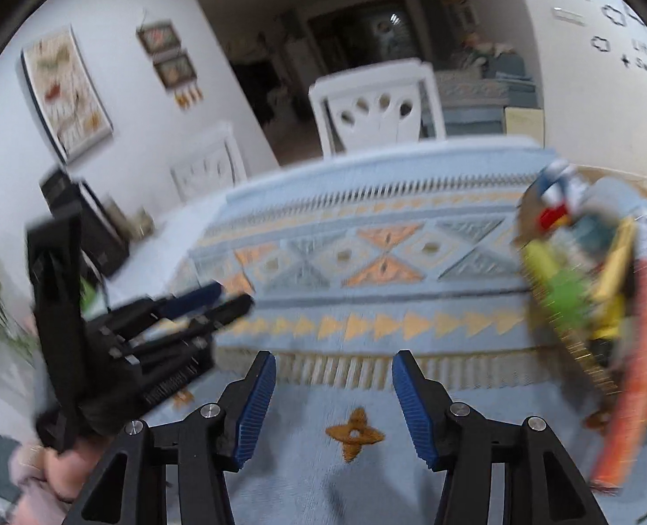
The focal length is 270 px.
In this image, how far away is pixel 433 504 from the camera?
11.2 cm

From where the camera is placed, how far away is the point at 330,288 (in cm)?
29.1

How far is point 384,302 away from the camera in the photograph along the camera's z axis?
0.251 m

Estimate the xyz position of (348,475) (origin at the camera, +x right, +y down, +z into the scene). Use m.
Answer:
(0.017, 0.150, 0.148)

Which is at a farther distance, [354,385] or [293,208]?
[293,208]

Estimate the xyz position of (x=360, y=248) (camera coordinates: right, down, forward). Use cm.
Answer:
(4.4, -1.7, 32.0)

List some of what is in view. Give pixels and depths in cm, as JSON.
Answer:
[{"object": "patterned tablecloth", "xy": [373, 258], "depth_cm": 30.1}]

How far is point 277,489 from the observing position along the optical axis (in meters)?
0.153

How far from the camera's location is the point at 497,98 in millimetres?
1362

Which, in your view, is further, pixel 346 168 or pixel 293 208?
pixel 346 168

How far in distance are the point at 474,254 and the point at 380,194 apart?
0.595 feet

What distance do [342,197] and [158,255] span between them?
0.465 meters

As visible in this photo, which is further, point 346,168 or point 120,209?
point 120,209

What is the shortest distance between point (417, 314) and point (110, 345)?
0.785 ft

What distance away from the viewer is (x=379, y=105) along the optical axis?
68.2cm

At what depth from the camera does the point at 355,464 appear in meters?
0.153

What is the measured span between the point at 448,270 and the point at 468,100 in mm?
1913

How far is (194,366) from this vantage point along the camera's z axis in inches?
4.81
